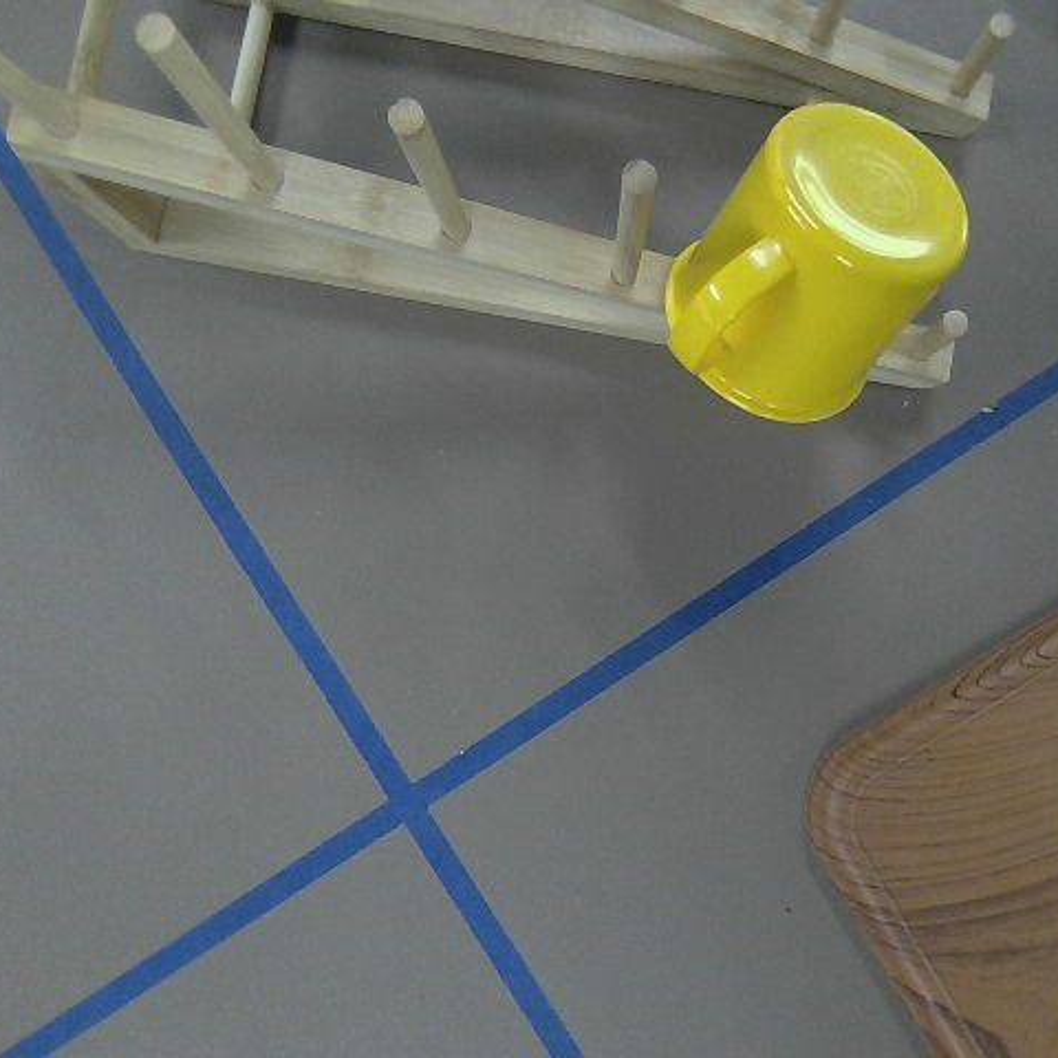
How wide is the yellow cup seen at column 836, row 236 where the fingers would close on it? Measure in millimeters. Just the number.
62
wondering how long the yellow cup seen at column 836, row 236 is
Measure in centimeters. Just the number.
9.4
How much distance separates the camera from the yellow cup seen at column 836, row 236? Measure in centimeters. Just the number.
27.7
